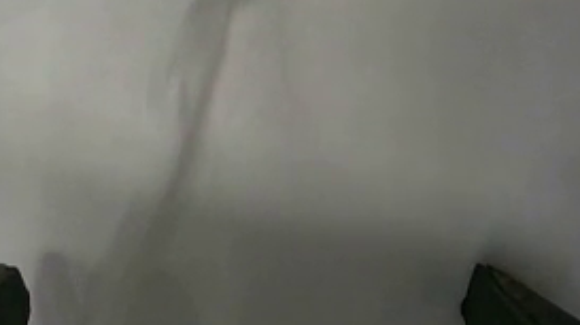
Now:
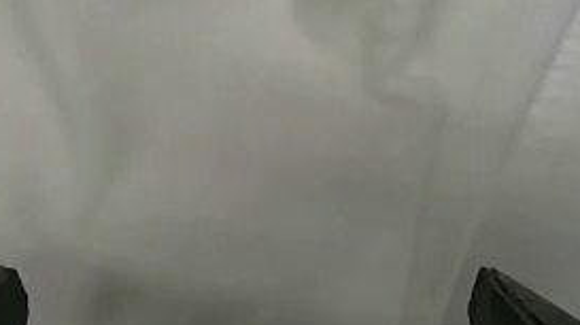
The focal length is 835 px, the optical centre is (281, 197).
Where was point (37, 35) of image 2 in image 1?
[165, 75]
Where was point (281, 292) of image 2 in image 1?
out of view
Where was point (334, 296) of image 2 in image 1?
out of view
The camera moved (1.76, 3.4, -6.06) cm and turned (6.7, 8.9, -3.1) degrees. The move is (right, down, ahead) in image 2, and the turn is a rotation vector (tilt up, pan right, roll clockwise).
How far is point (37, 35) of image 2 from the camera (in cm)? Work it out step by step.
Match in image 1: (165, 75)
Lens distortion: small
With the camera's turn undone = (165, 75) rotated by (-6.7, -8.9, 3.1) degrees = (35, 161)
Disparity in y = 161 − 35 = 126 px
Pixels from centre = 161 − 197 = -36 px
Depth = (focal length × move down − pixels from centre × move ahead) ÷ disparity = (835 × 3.4 − (-36) × (-6.06)) ÷ 126 = (2839 − 218.16) ÷ 126 = 2620.84 ÷ 126 = 20.8 cm
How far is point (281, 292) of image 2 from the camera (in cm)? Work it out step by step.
Match in image 1: out of view, so can't triangulate
Estimated depth ≈ 21.2 cm
